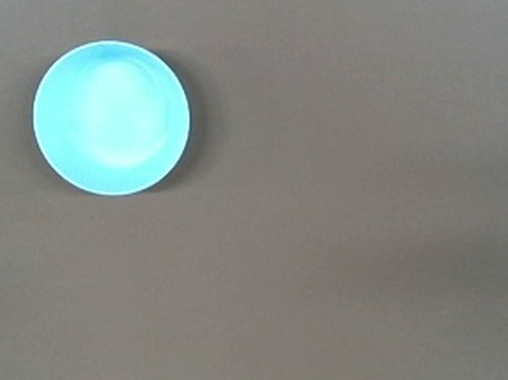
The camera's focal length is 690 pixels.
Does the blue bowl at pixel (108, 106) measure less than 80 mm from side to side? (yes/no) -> no
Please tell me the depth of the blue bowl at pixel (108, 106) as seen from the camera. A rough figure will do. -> Maybe 561 mm.
